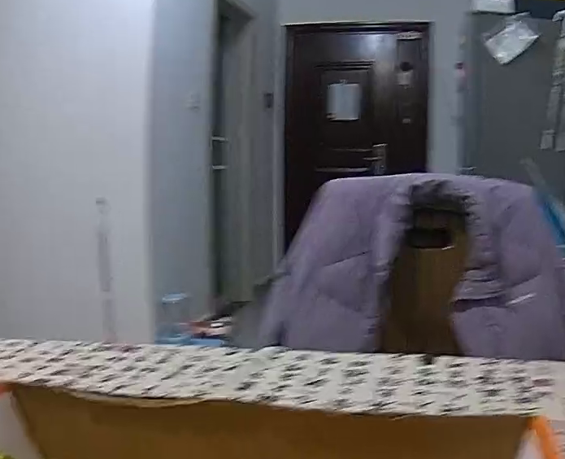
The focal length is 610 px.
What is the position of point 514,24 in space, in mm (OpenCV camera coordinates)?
(1092, -1071, 2764)

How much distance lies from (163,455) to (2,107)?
120.29 inches

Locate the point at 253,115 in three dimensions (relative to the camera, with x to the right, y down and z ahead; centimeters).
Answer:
(-22.5, -82.2, 434.0)

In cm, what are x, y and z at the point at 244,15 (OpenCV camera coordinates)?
(-30.5, -149.0, 403.7)

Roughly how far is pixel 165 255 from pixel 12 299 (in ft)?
2.858

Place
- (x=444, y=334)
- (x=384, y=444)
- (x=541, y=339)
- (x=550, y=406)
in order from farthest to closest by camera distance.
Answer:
(x=444, y=334) > (x=541, y=339) > (x=550, y=406) > (x=384, y=444)

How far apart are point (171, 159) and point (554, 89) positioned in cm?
193.3

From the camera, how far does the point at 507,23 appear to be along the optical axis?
9.095 feet

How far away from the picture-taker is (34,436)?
0.357 meters

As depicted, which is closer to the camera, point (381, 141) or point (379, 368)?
point (379, 368)

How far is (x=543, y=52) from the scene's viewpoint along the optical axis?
2.734 meters

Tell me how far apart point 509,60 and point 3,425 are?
292.5cm

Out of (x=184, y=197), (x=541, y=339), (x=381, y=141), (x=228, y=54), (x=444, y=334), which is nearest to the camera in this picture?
(x=541, y=339)

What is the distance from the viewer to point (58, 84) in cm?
283.7

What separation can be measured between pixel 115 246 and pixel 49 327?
57.9 cm

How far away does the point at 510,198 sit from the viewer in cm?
109.7

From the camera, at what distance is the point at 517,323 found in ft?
3.394

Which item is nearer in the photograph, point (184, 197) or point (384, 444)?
point (384, 444)

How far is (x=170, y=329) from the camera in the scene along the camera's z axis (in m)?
3.014

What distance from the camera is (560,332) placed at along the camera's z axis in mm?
1034

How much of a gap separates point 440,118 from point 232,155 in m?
1.654

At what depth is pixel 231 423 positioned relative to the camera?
31.6 centimetres
